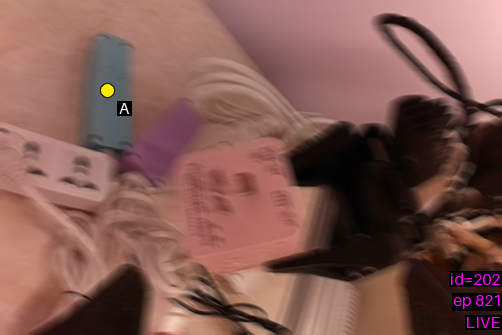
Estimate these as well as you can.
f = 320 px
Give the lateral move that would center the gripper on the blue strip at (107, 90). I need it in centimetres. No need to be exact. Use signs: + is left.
18
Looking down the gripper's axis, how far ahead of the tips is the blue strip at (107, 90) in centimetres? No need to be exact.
25
